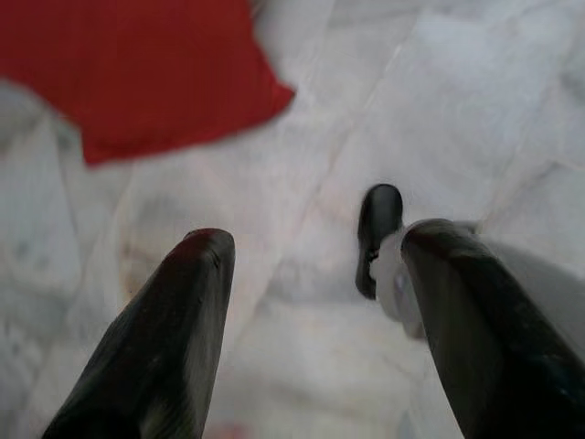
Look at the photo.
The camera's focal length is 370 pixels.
### what depth is the point at (472, 112) at
Answer in centimeters. Answer in JSON.
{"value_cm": 59.1}

### How far off is the point at (430, 54) from the point at (339, 26) (centimeters)? Answer in JSON.
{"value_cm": 15.5}

### How far away does the point at (473, 134) sit from the point where this was shot (centimeters)? Answer in JSON.
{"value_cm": 59.4}

### Along the viewing direction, how far away is the point at (430, 54) (centimeters)? Answer in JSON.
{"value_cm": 59.1}

### What's the distance from my viewpoint to the point at (455, 117) (centimeters)? Answer in JSON.
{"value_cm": 59.5}

### So how far away from us is the point at (339, 26) in this picture (centimeters)? Answer in JSON.
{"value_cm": 60.2}

### What is the distance between the camera and the point at (521, 58) (centimeters)? Answer in JSON.
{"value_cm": 57.8}

